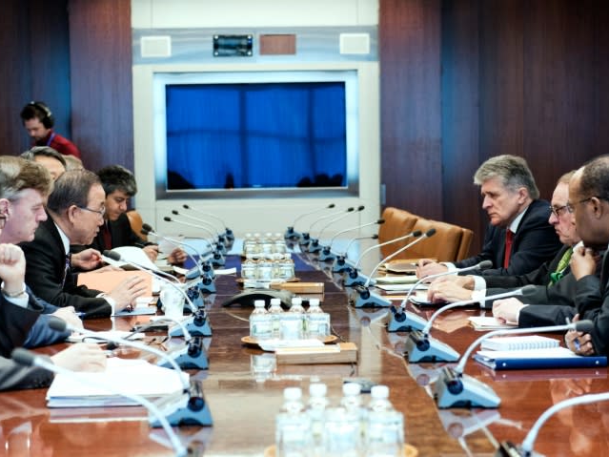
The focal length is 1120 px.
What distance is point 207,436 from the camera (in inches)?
83.0

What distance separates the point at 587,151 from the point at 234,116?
2947 mm

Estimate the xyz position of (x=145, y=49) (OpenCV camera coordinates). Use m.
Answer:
(-1.30, -1.46, 9.13)

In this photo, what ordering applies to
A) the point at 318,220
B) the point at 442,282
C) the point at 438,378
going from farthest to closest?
the point at 318,220, the point at 442,282, the point at 438,378

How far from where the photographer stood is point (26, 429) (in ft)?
7.36

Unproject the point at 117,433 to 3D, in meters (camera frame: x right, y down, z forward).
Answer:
(-0.36, 0.40, 2.19)

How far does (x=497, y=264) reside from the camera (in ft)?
18.8

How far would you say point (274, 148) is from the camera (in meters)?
9.58

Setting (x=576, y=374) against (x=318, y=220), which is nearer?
(x=576, y=374)

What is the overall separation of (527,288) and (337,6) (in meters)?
6.42

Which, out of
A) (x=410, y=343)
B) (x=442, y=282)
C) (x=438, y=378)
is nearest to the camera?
(x=438, y=378)

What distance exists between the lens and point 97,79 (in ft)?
29.8

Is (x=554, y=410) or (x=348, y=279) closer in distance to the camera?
(x=554, y=410)

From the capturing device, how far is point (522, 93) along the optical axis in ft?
30.1

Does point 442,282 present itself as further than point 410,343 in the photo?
Yes

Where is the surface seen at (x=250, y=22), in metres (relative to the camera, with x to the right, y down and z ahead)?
(-0.44, -1.69, 9.17)

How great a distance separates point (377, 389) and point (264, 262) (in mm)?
3305

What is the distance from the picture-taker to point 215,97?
370 inches

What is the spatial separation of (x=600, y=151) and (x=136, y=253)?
201 inches

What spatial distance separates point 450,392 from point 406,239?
4897 mm

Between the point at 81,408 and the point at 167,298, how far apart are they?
4.98 feet

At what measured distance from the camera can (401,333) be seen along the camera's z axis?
339 cm

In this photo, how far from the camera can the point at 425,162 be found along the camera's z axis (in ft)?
30.3
